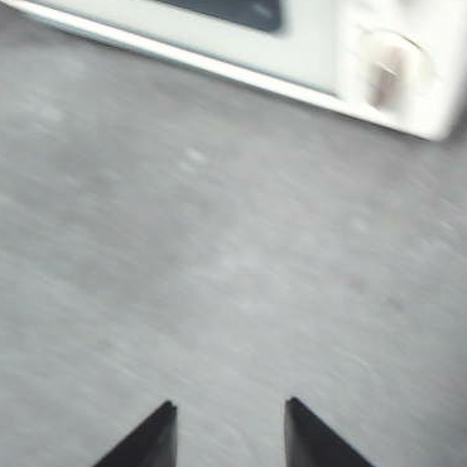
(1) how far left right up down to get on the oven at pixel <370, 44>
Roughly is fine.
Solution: Right by 3 inches; up by 3 inches.
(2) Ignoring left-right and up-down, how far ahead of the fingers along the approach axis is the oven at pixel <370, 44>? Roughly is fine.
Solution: 9 inches.
